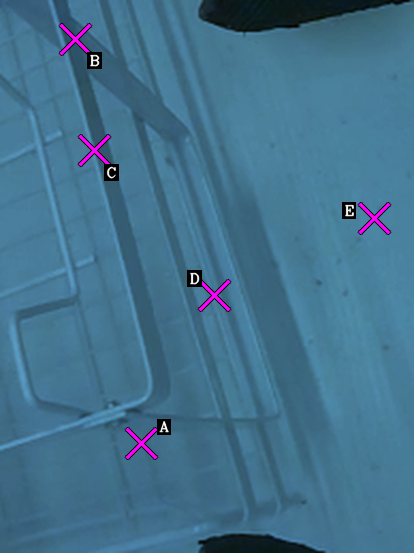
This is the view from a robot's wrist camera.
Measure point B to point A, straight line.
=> 11.1 inches
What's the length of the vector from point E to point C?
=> 9.8 inches
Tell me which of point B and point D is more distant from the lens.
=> point D
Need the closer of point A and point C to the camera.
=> point C
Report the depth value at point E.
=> 18.5 inches
